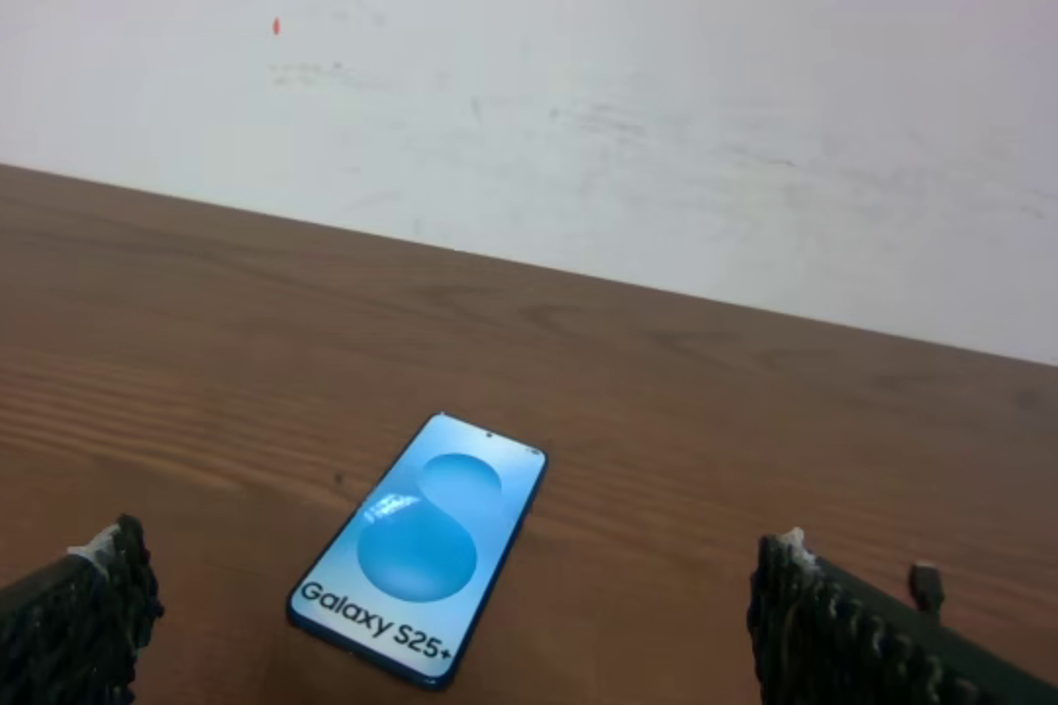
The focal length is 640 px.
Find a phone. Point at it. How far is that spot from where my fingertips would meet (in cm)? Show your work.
Where the fingertips would meet: pixel (453, 578), depth ≈ 9.5 cm
Phone: pixel (390, 594), depth ≈ 26.8 cm
Forward = object depth − fingertip depth = 26.8 − 9.5 = 17.3 cm
Right of the fingertips ≈ -2.8 cm
Down from the fingertips ≈ 6.8 cm
Straight-line distance = √(forward² + right² + down²) = √(17.3² + (-2.8)² + 6.8²) = 18.8 cm
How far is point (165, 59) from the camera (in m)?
0.540
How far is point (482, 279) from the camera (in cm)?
56.8
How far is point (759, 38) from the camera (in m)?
0.506
